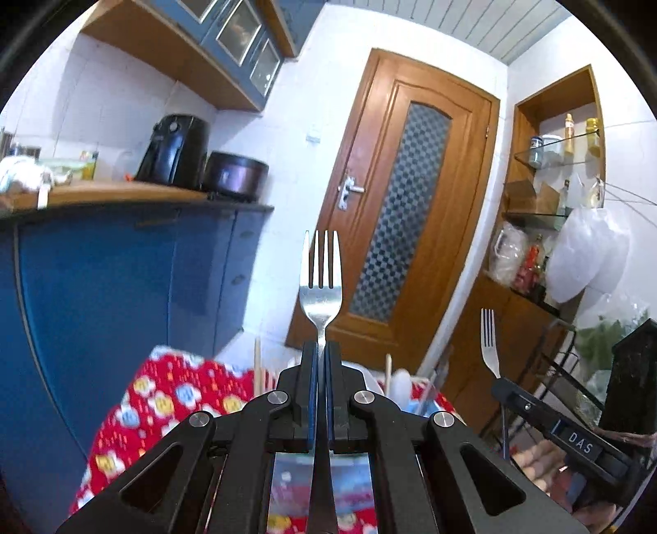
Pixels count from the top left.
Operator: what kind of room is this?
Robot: It's a kitchen with white tiled walls.
Operator: Which of these is closer to the viewer: the steel fork @ [322, 291] or the blue base cabinet @ [123, 288]?
Robot: steel fork
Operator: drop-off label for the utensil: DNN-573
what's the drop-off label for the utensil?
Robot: DNN-573
Operator: What's the spatial distance between the surface at [473, 164] and the steel fork @ [322, 291]? Measure in cm. Digits only.
Robot: 148.9
Operator: How far off is the brown door @ [411, 197] from the dark cooker pot @ [236, 177]? Measure in cm. Digits only.
Robot: 88.4
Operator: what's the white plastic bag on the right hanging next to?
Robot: the wooden corner shelves
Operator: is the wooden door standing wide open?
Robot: No, it's shut.
Operator: Which of the black air fryer @ [175, 150] and the dark cooker pot @ [236, 177] is at the greater distance from the camera?
Robot: dark cooker pot
